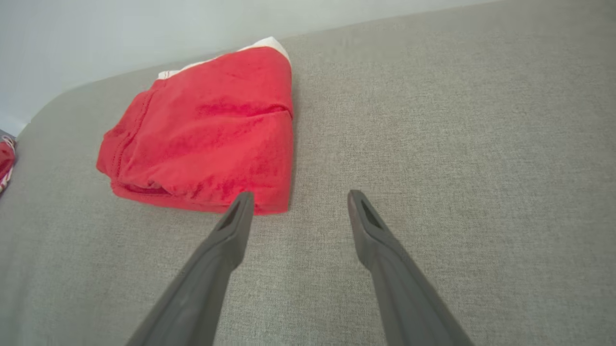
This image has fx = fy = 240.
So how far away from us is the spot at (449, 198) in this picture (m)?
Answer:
0.166 m.
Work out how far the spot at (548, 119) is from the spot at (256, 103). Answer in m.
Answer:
0.231 m.
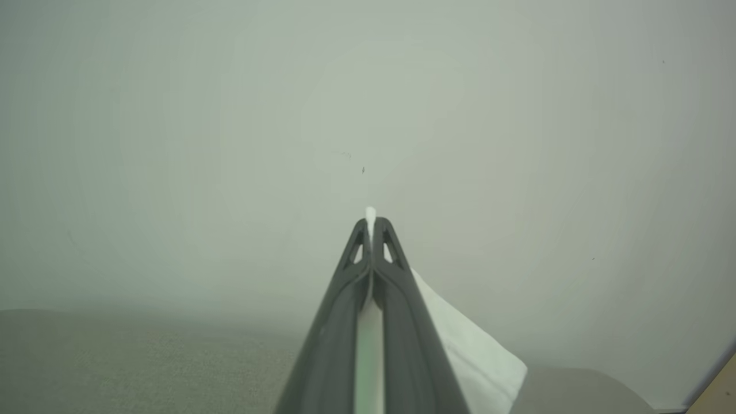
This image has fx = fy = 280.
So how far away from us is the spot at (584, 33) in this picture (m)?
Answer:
0.454 m.
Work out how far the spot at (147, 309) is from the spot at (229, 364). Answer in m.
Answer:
0.254 m.
